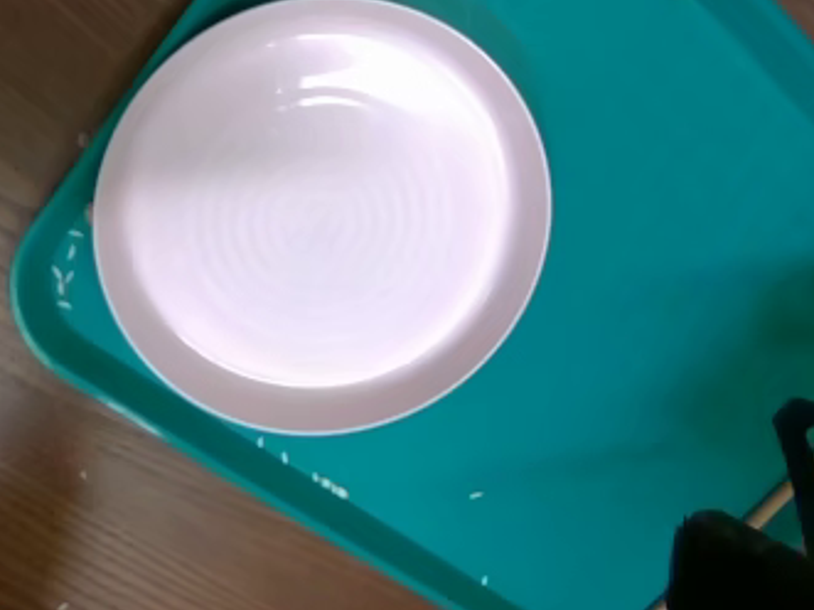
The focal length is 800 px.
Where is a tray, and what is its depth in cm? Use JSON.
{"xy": [768, 254], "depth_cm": 37.5}
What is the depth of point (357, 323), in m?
0.357
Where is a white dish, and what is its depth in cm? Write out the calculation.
Pixel: (325, 193)
Edges: (94, 213), (549, 213)
Size in pixels = 549 - 94 = 455 px
Actual size ~ 19.0 cm
Distance from the camera = focal length * actual size / size in pixels = 800 * 19.0 / 455 = 33.4 cm
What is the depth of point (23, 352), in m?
0.348
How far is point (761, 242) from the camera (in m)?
0.372
